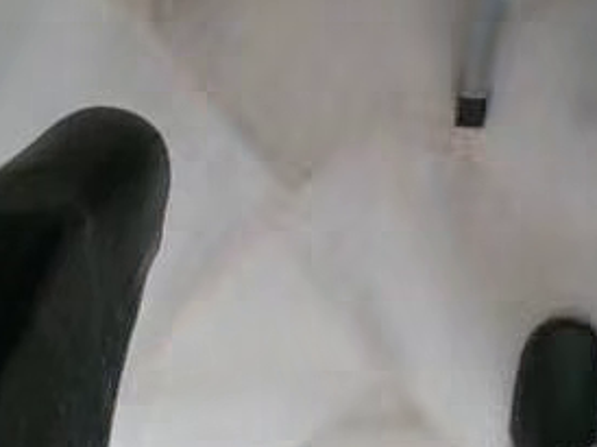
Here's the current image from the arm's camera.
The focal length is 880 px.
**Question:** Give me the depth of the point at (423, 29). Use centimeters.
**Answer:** I'd estimate 62.4 cm.

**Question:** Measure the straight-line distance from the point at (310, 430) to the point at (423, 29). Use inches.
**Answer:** Somewhere around 12.2 in.

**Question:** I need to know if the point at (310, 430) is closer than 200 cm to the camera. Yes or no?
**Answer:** yes

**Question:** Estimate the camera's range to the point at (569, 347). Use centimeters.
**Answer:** Estimated at 62.4 cm.

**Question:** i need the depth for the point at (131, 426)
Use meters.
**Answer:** 0.687 m from the camera.

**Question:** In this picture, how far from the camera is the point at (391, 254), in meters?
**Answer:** It's about 0.649 m away.

